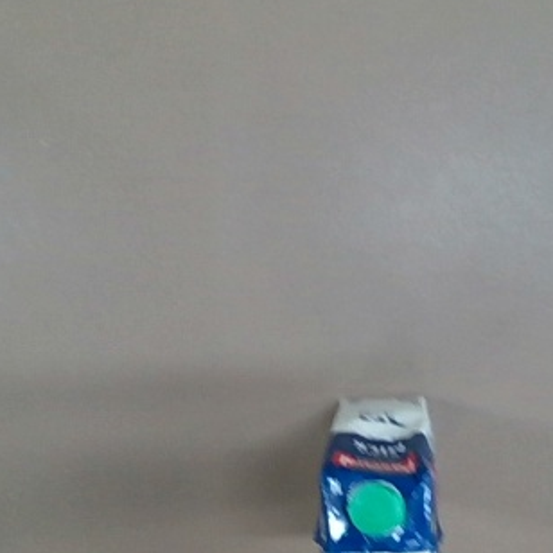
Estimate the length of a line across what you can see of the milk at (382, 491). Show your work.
Actual span ≈ 7.3 cm
Edges: (320, 491), (435, 491)
Span in the image = 435 - 320 = 115 px
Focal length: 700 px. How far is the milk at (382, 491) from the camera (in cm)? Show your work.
Distance = focal length * actual span / span in the image = 700 * 7.3 / 115 = 44.4 cm
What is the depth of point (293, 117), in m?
0.593
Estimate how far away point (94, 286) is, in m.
0.620
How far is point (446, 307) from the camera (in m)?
0.606
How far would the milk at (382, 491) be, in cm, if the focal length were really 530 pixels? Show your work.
Distance = focal length * actual span / span in the image = 530 * 7.3 / 115 = 33.6 cm
